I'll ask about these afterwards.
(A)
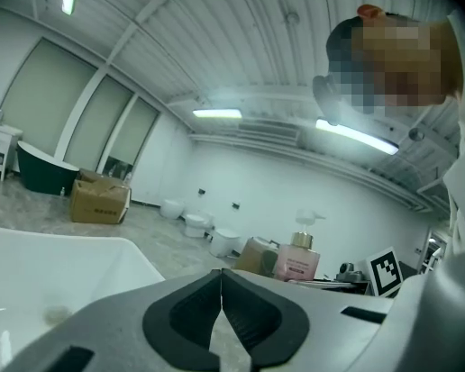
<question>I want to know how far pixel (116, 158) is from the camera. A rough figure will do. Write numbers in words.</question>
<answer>Nine feet.</answer>
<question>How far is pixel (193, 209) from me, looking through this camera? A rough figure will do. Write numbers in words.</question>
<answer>Thirteen feet.</answer>
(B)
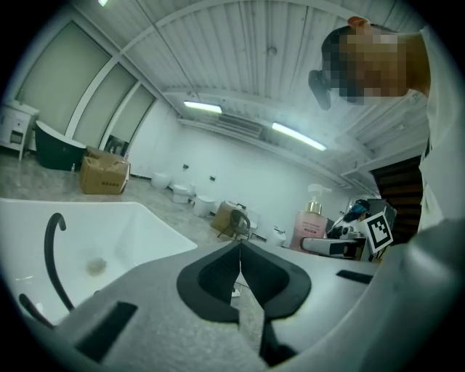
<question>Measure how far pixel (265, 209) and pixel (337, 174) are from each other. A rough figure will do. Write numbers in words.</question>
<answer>Nine feet.</answer>
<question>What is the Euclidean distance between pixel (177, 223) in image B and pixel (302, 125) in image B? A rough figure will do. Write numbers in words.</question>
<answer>Eleven feet.</answer>
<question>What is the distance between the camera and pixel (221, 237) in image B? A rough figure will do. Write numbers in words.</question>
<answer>Eight feet.</answer>
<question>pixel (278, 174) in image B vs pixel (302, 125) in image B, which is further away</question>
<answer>Pixel (278, 174) in image B.</answer>
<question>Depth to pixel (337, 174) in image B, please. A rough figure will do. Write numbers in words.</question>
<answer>Nine feet.</answer>
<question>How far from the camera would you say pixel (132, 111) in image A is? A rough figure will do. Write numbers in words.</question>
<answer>Nine feet.</answer>
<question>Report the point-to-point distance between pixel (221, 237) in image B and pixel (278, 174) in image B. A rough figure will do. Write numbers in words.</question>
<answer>Eight feet.</answer>
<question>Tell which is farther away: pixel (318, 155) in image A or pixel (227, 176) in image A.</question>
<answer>Pixel (227, 176) in image A.</answer>
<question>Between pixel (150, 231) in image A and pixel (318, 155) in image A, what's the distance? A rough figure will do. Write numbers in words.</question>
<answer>Twelve feet.</answer>
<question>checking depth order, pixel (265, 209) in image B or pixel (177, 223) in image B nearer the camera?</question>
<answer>Pixel (177, 223) in image B.</answer>
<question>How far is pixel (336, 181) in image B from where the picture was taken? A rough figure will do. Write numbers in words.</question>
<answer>Nine feet.</answer>
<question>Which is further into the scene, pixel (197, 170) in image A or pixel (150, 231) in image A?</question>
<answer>Pixel (197, 170) in image A.</answer>
